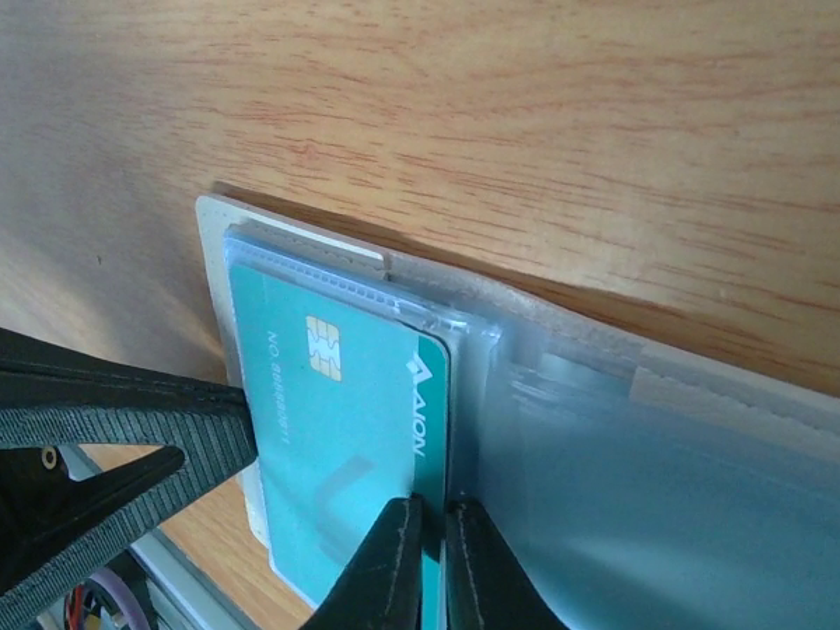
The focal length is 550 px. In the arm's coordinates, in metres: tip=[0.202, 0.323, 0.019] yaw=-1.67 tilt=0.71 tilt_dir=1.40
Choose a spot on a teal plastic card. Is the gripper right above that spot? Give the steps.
Teal plastic card: pixel (345, 385)
Going straight down, the gripper lands at: (433, 527)
Gap right in the image ≈ -0.019 m
Gap up in the image ≈ 0.022 m
Image right, in the arm's axes = (cos(yaw), sin(yaw)) = (cos(-1.67), sin(-1.67)) = (-0.099, -0.995)
Image up, in the arm's axes = (-sin(yaw), cos(yaw)) = (0.995, -0.099)
Move = gap right × image right + gap up × image up = -0.019 × (-0.099, -0.995) + 0.022 × (0.995, -0.099) = (0.024, 0.017) m
Goal = tip + move = (0.202, 0.323) + (0.024, 0.017) = (0.226, 0.340) m
Length of the move = √(0.024² + 0.017²) = 0.029 m
Lined up (within 0.02 m)? 0.029 ≥ 0.02, so no
